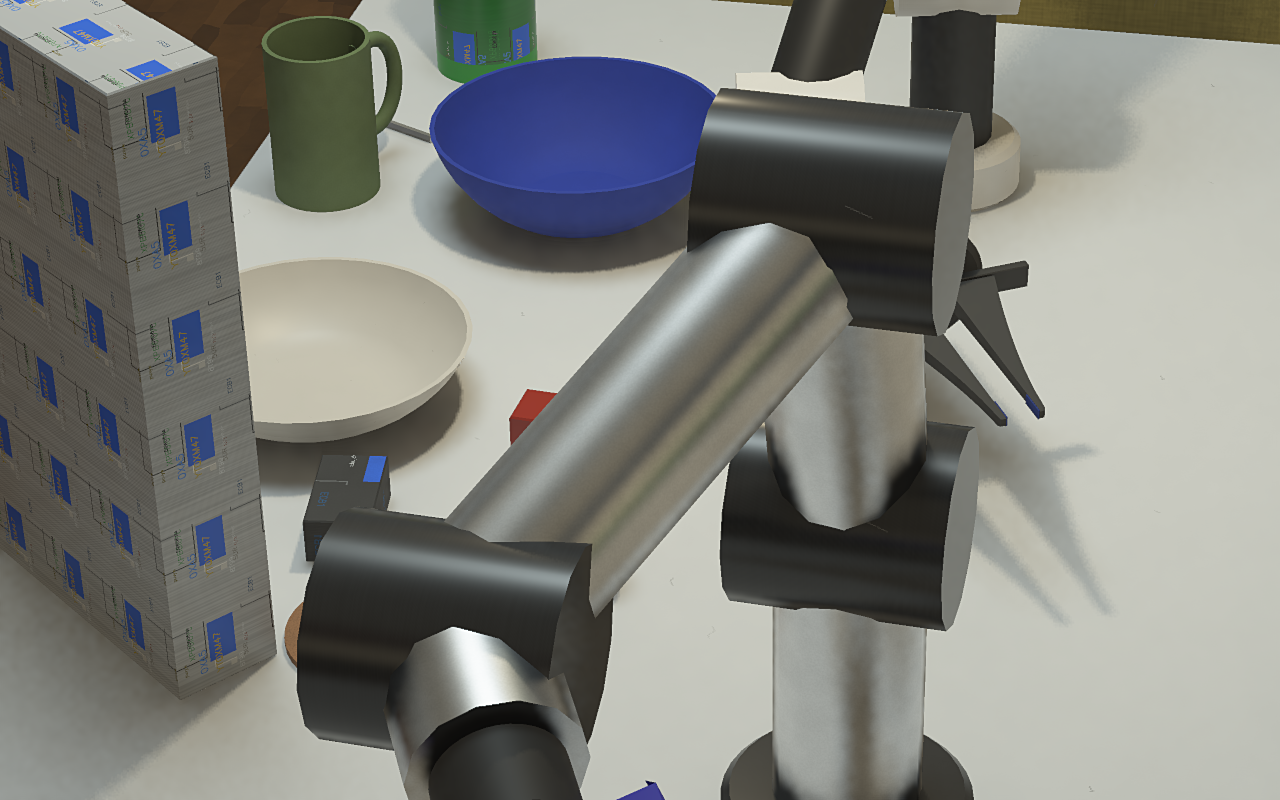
Quick one: depth of the bowl at (345, 345)?
1.84 m
Depth of the mug at (326, 110) from the viewer?
1.95 m
what is distance of pixel (100, 205) to the camera
1.44 m
Report the depth value at pixel (932, 641).
1.60 m
Is it more than 2 m from the camera to pixel (368, 459)?
no
